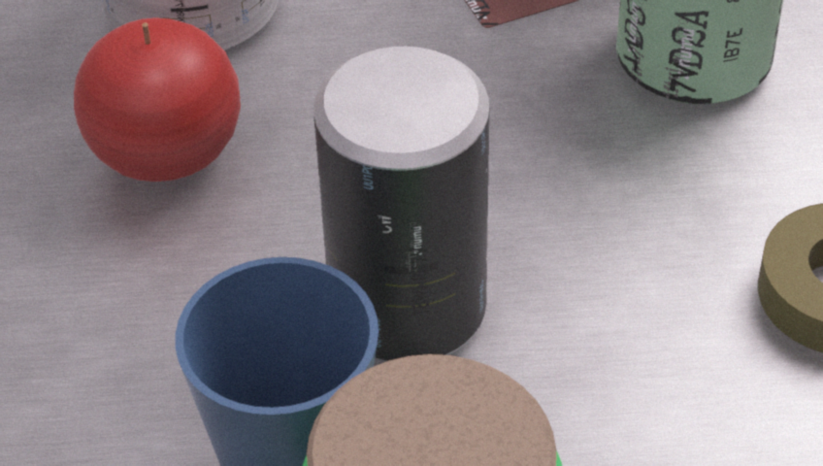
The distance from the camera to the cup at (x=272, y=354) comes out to 0.713 m.
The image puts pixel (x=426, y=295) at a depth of 0.724 m.
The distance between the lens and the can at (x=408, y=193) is 0.680 m.
